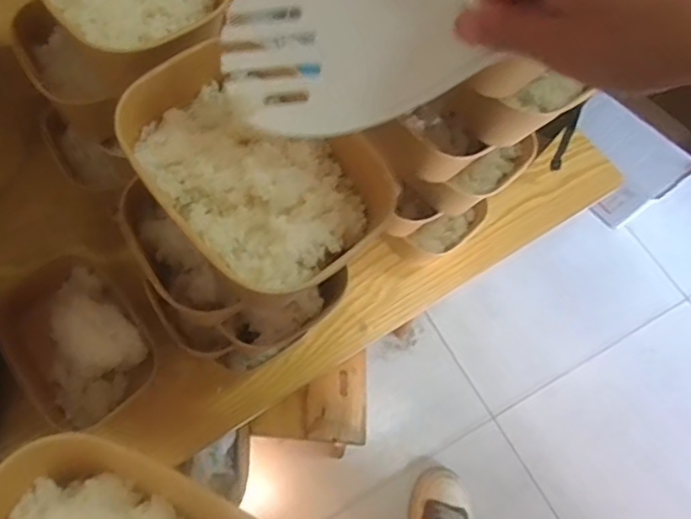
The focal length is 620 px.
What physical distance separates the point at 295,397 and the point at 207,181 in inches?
26.36

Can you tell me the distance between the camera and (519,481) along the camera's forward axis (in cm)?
145.0

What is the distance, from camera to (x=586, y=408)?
5.240 ft

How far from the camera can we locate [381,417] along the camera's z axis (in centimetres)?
139.7

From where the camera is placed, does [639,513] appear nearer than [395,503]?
No

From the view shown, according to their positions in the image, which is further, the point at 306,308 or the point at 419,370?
the point at 419,370

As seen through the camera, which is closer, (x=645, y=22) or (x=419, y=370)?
(x=645, y=22)

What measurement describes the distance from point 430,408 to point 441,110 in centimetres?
99.4

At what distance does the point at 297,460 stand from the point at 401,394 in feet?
0.89

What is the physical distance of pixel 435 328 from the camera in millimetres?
1523

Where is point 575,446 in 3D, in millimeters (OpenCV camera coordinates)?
(497, 405, 1560)

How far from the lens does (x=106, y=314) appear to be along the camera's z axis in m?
0.59

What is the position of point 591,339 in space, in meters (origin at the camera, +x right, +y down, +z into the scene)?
(0.573, 0.176, 1.631)

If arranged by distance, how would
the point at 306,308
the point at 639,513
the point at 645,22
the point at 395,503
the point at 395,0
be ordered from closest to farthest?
the point at 645,22 < the point at 395,0 < the point at 306,308 < the point at 395,503 < the point at 639,513

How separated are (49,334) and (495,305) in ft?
3.86

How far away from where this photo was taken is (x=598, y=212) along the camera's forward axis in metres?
1.67

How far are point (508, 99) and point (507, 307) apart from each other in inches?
46.65

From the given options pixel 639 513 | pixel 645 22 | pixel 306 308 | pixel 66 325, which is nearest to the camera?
pixel 645 22

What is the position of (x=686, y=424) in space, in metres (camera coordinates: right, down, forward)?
(0.753, 0.356, 1.610)

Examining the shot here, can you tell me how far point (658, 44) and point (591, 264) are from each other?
4.822 ft

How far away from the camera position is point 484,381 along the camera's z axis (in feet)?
5.04

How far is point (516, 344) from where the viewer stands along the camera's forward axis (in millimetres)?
1591

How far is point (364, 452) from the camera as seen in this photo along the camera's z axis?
1372 mm
